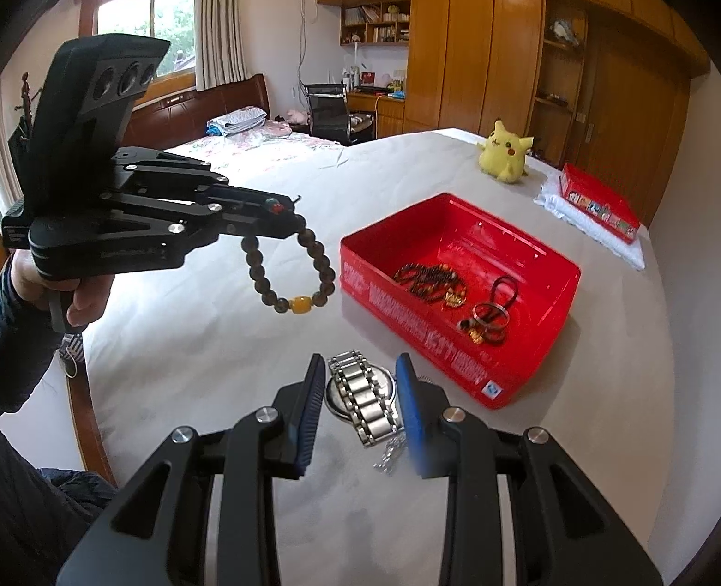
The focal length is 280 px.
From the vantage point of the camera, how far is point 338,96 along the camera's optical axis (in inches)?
77.61

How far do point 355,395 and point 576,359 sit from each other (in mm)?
334

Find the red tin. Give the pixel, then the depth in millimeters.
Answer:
(502, 369), 209 millimeters

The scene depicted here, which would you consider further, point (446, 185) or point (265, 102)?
point (265, 102)

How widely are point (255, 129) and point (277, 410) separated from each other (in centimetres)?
252.5

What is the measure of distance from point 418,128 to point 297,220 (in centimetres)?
253.5

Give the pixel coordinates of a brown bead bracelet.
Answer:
(286, 268)

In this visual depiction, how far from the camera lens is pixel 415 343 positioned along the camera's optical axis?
0.952 feet

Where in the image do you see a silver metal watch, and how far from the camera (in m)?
[367, 397], 0.106 m

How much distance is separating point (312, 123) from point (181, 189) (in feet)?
8.901

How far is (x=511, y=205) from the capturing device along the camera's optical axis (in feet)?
1.824

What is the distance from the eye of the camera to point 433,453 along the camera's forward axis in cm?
6.8

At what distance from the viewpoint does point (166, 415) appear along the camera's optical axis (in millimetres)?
222

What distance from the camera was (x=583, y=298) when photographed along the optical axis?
358mm

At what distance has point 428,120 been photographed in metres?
2.069

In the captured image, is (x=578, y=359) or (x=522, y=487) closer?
(x=522, y=487)

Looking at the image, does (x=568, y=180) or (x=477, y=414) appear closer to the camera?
(x=477, y=414)

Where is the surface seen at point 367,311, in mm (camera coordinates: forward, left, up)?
(333, -8, -21)

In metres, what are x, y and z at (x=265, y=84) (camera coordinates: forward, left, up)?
(2.143, 0.947, 2.076)

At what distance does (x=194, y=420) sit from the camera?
0.732 ft
